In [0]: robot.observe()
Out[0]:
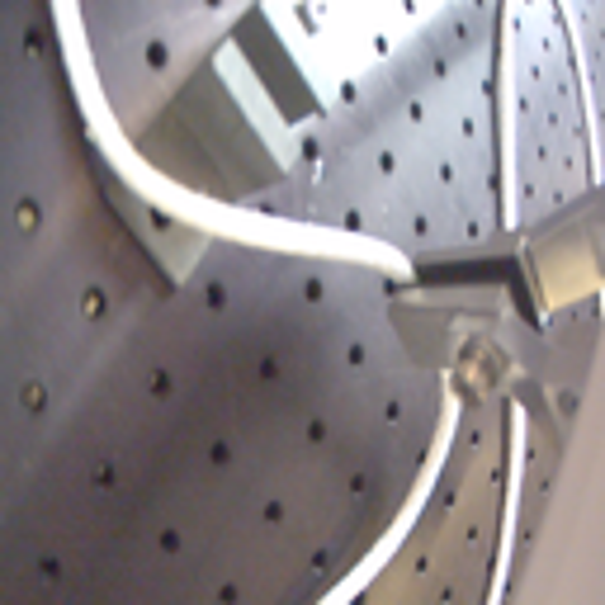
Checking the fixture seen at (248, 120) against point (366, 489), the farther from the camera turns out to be point (366, 489).
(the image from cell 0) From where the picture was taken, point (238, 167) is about 5 inches away.
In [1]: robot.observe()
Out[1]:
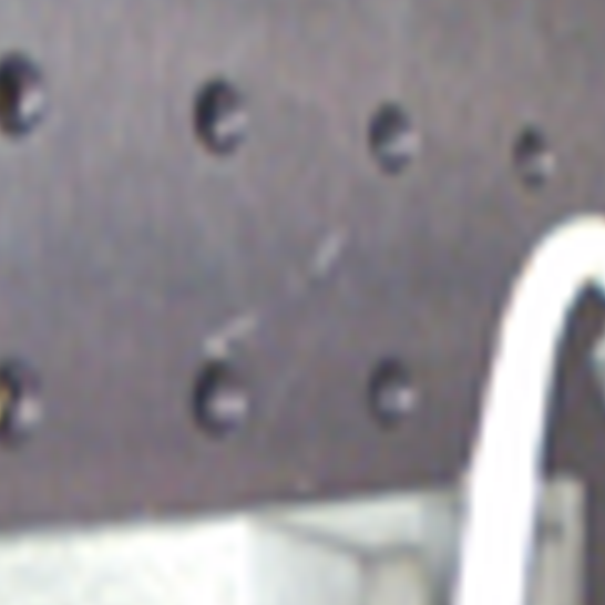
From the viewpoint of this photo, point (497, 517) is 4 inches away.
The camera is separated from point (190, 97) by 5 inches.
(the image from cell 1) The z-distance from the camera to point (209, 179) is 5 inches.
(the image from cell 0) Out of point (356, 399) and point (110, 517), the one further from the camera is point (356, 399).
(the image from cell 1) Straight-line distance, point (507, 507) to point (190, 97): 2 inches.
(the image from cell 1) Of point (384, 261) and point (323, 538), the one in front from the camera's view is point (323, 538).
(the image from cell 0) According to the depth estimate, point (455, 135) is 8 inches from the camera.
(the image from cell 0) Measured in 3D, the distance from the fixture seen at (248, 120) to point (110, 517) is 3 inches.
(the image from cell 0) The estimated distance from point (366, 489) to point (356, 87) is 4 inches.
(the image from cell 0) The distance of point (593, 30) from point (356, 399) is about 11 inches.
